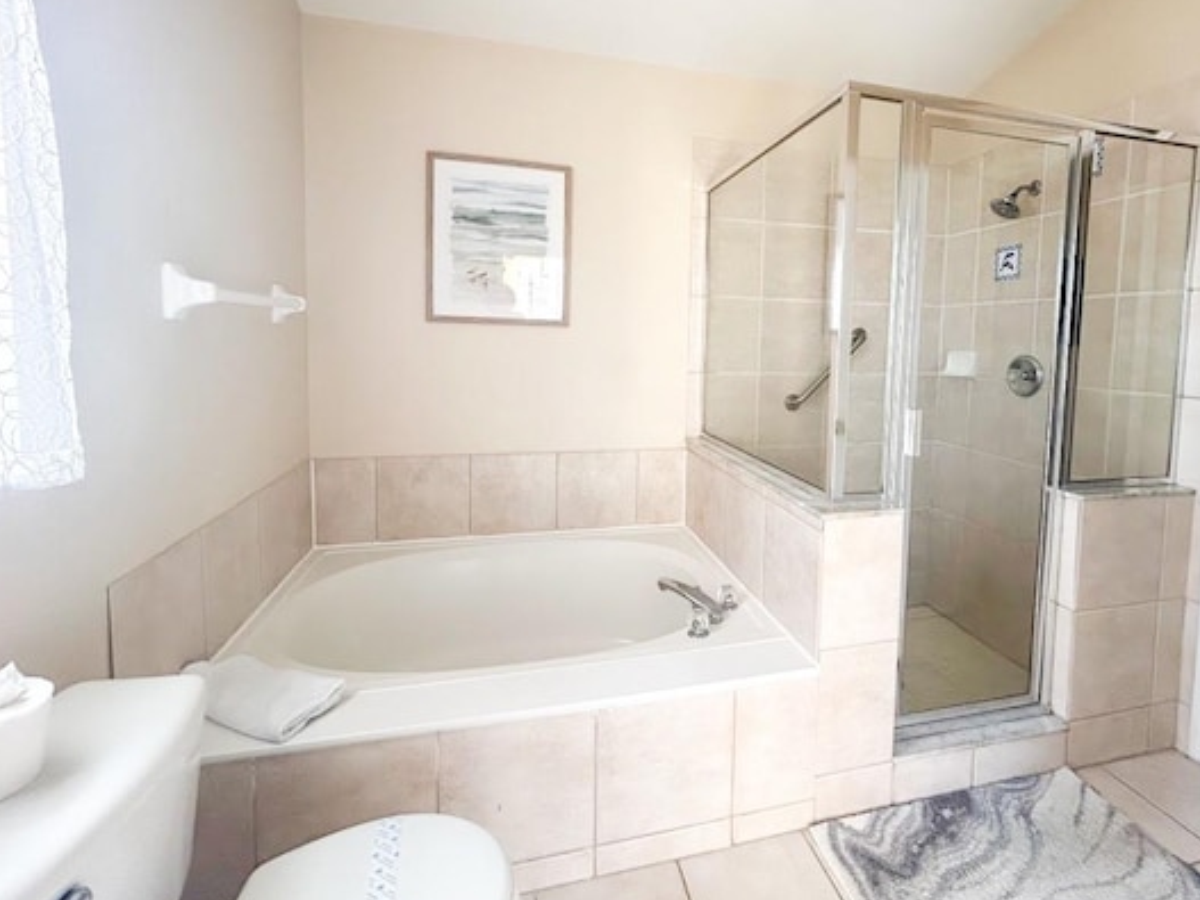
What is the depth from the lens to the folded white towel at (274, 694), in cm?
122.1
